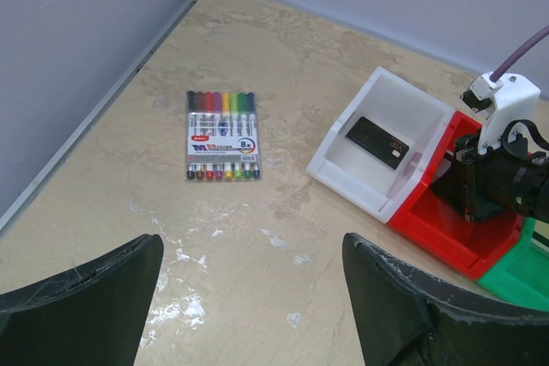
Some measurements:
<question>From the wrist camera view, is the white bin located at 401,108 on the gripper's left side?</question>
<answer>No.</answer>
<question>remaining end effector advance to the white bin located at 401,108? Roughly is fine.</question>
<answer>0.32 m from the fingertips.</answer>
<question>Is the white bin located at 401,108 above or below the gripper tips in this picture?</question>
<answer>In the picture, the white bin located at 401,108 is above the gripper tips.</answer>
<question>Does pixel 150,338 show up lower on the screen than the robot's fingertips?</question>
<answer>Yes.</answer>
